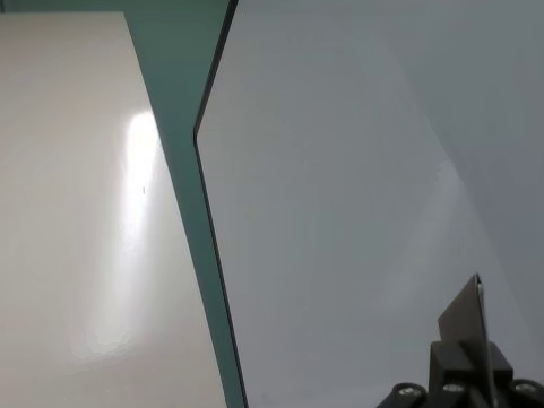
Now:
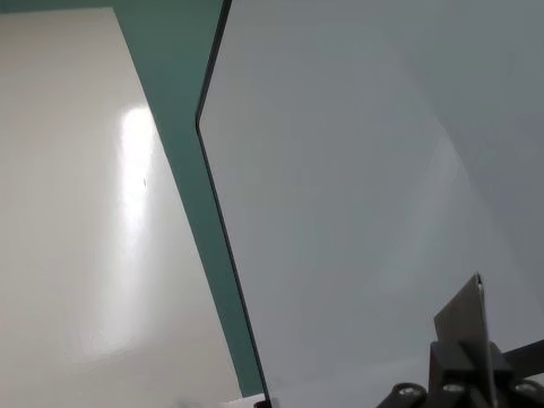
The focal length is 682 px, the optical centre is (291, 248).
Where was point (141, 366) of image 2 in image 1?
[128, 375]
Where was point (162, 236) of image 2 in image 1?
[157, 245]
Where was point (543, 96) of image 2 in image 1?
[526, 142]
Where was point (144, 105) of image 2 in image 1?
[148, 112]
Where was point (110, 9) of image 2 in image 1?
[120, 14]
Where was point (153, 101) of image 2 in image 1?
[157, 107]
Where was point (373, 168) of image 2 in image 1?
[359, 198]
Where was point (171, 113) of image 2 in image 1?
[175, 121]
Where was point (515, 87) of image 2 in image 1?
[499, 130]
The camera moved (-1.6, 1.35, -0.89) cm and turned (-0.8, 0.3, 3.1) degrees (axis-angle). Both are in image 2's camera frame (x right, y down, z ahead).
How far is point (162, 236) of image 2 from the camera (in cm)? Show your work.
In image 1: (157, 245)
Lens distortion: small
With the camera's turn undone = (157, 245) rotated by (0.8, -0.3, -3.1) degrees = (153, 243)
Disparity in x = 153 - 162 = -9 px, too small to triangulate
Depth ~ 138.2 cm
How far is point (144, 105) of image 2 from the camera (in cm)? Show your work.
In image 1: (148, 112)
Lens distortion: small
With the camera's turn undone = (148, 112) rotated by (0.8, -0.3, -3.1) degrees = (136, 110)
Disparity in x = 136 - 144 = -8 px, too small to triangulate
Depth ~ 159.4 cm
